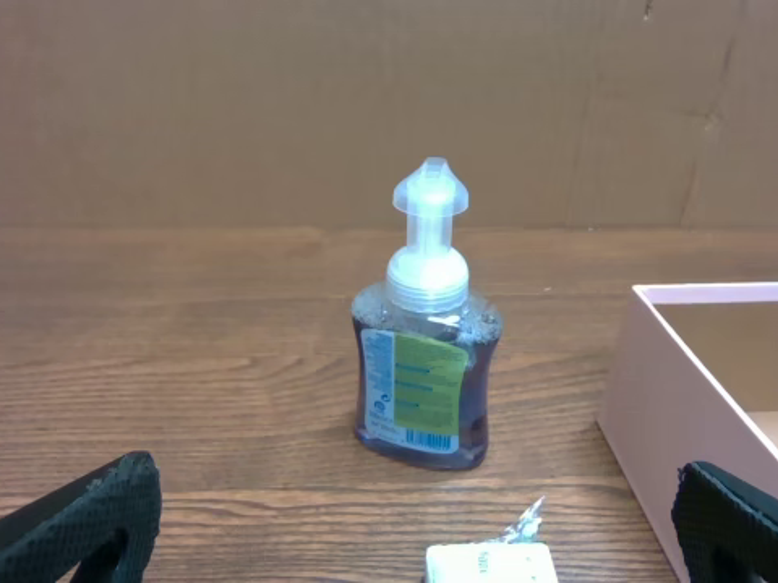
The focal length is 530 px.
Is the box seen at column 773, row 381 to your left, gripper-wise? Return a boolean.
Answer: False
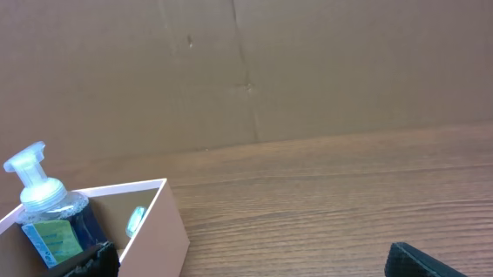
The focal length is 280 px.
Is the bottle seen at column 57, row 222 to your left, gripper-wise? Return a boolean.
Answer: True
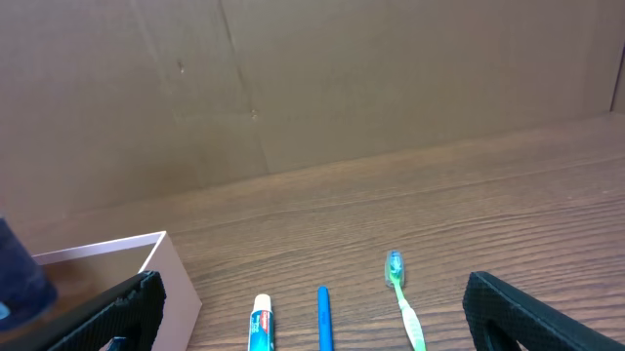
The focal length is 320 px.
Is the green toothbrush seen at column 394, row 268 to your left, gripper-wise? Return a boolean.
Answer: False
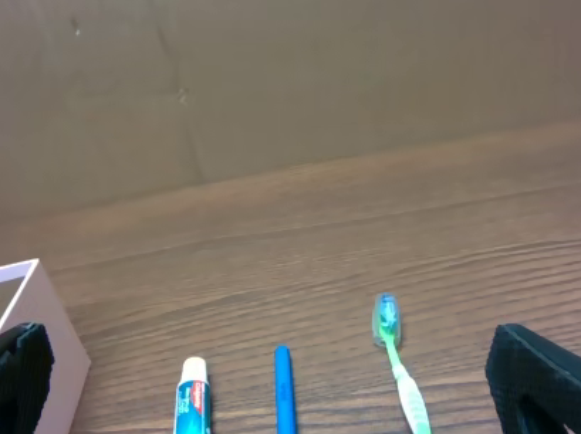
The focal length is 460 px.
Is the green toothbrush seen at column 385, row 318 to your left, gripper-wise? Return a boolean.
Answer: False
